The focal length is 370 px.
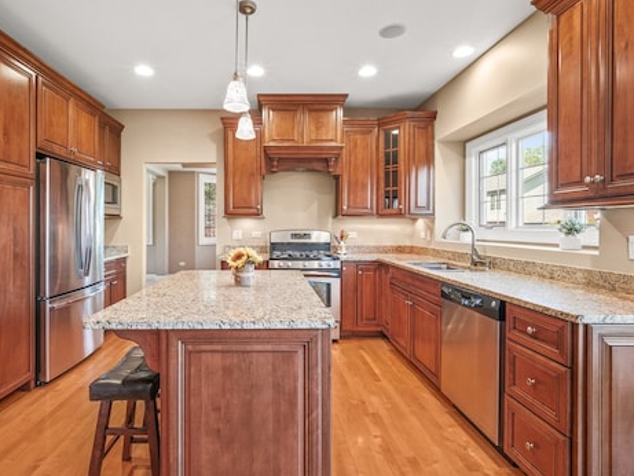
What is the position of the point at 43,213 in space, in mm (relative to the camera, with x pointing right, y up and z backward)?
(-2056, 180, -2490)

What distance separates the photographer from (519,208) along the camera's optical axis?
338 centimetres

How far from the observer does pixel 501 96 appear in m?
3.03

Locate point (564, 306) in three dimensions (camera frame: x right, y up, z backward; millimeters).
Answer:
(1045, -291, -1729)

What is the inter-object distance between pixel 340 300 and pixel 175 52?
2.86 metres

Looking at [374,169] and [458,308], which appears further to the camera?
[374,169]

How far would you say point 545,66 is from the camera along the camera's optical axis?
255 centimetres

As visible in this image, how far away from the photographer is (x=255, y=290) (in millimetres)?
1981

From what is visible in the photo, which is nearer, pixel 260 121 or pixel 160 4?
pixel 160 4

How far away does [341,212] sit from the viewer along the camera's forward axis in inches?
172

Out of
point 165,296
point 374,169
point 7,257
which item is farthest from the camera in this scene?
point 374,169

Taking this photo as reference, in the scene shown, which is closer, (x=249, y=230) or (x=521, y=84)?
(x=521, y=84)

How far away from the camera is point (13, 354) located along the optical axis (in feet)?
7.47

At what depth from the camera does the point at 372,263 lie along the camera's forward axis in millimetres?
4073

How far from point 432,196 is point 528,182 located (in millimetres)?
1074

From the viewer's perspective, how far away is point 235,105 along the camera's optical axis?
1914mm

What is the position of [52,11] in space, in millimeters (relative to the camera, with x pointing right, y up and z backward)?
(-1768, 1514, -2211)

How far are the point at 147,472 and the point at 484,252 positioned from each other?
9.58 feet

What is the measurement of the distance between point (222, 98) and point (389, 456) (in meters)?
3.63

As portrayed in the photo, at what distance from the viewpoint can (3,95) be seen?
7.06 feet

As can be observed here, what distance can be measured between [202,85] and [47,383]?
118 inches

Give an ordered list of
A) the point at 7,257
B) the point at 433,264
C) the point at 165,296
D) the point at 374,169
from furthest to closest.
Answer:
the point at 374,169, the point at 433,264, the point at 7,257, the point at 165,296

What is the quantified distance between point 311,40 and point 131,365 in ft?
8.49
